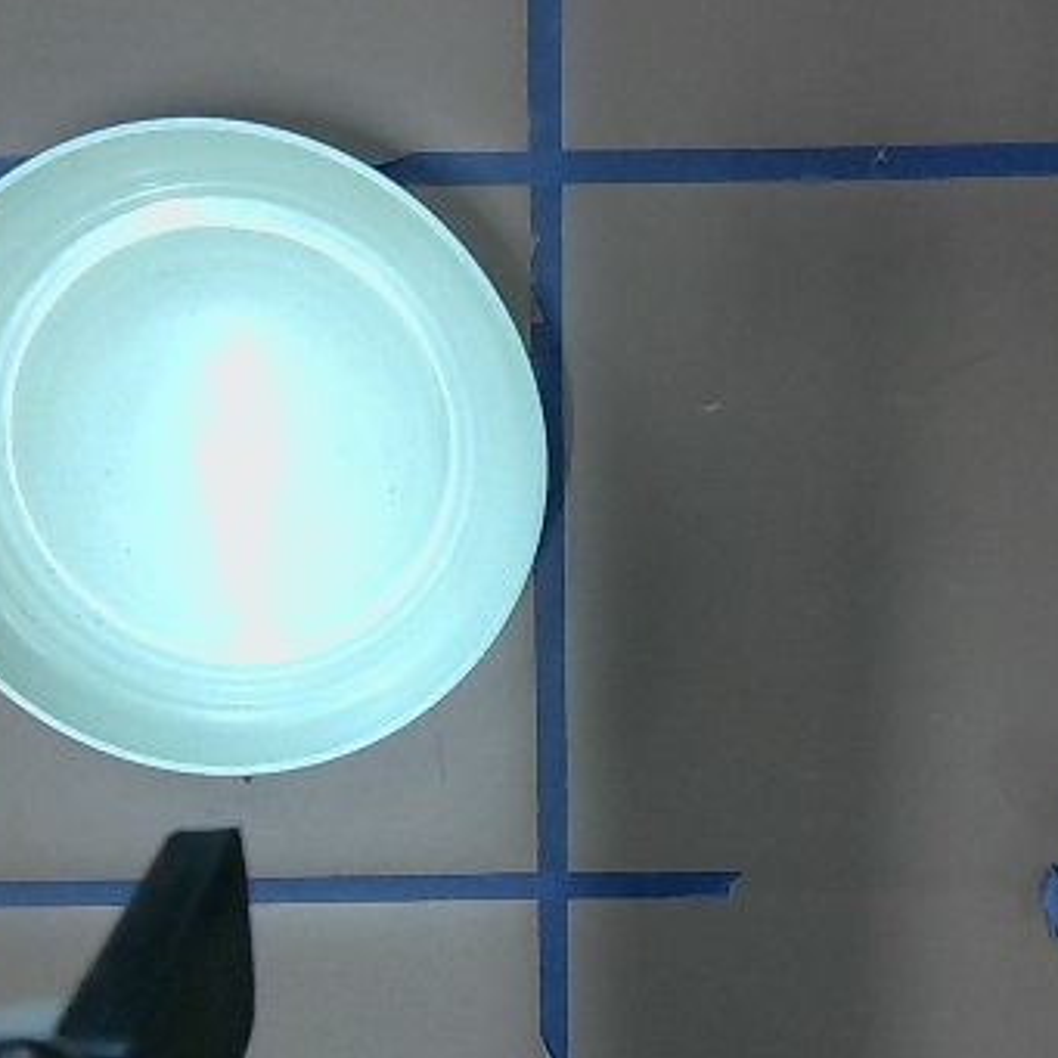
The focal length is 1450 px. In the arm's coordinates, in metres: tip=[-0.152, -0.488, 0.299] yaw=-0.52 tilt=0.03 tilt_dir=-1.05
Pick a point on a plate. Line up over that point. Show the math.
Plate: at (212, 429)
Where the gripper would land: (612, 423)
Offset right in the image: about -0.124 m
Offset up in the image: about 0.001 m
Image right, in the arm's axes = (cos(yaw), sin(yaw)) = (cos(-0.52), sin(-0.52)) = (0.868, -0.497)
Image up, in the arm's axes = (-sin(yaw), cos(yaw)) = (0.497, 0.868)
Move = offset right * image right + offset up * image up = -0.124 * (0.868, -0.497) + 0.001 * (0.497, 0.868) = (-0.107, 0.062) m
New position = tip + move = (-0.152, -0.488) + (-0.107, 0.062) = (-0.259, -0.426) m
Distance to move = sqrt((-0.107)^2 + 0.062^2) = 0.124 m
Lined up before moving (within 0.02 m)? 0.124 >= 0.02, so no
